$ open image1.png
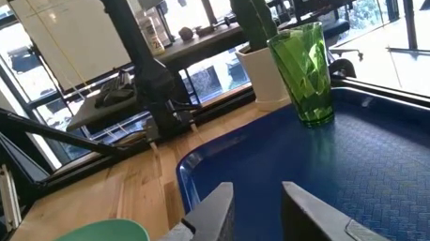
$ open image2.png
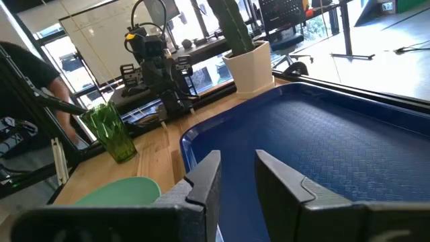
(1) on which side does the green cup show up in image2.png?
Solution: Left
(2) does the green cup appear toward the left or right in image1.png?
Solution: Right
